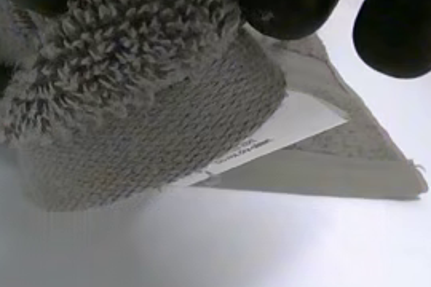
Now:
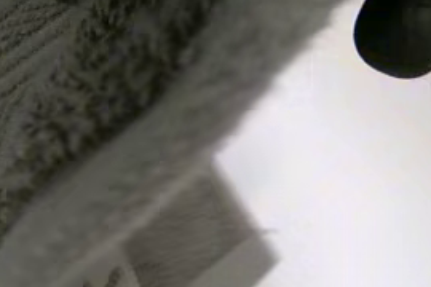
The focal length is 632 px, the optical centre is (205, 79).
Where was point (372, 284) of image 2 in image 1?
out of view
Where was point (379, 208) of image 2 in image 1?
out of view
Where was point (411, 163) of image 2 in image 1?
out of view
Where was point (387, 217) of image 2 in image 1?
out of view
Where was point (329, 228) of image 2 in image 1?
out of view
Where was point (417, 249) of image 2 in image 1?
out of view
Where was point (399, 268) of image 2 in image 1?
out of view
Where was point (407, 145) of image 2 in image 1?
out of view
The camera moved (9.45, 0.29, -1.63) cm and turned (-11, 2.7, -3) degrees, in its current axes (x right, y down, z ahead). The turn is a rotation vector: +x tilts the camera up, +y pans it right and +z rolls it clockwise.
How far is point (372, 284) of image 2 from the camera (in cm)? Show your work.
Match in image 1: out of view, so can't triangulate
Depth ~ 35.8 cm
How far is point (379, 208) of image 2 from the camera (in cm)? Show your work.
Match in image 1: out of view, so can't triangulate
Depth ~ 41.2 cm
